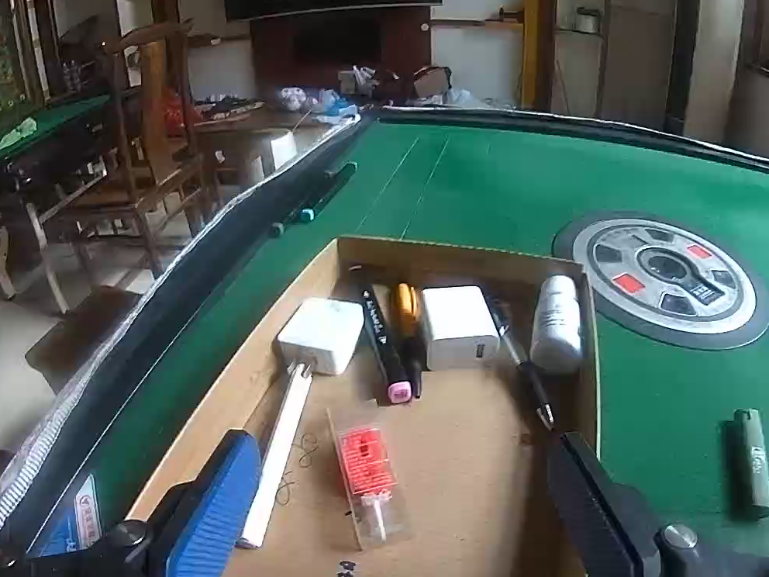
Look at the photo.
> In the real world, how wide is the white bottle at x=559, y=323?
Approximately 3.1 cm
